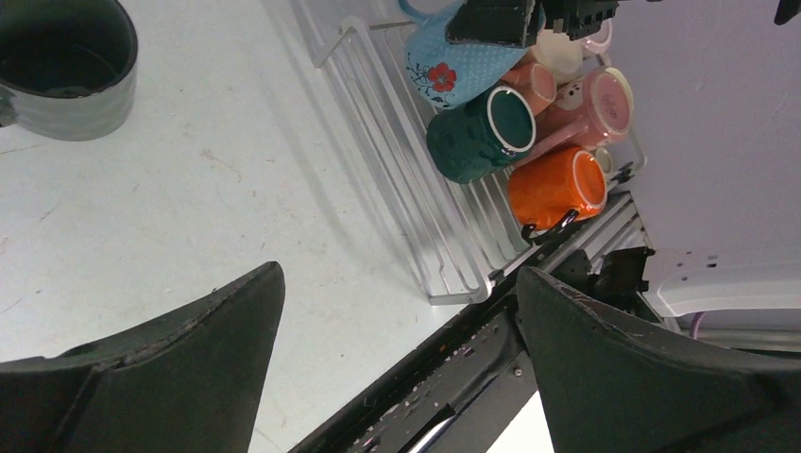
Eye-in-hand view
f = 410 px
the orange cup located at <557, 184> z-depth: 45 cm
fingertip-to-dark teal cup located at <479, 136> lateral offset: 8 cm right
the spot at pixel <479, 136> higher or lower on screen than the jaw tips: higher
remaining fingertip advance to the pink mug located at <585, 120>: 29 cm
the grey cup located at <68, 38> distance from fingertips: 34 cm
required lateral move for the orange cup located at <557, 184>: right
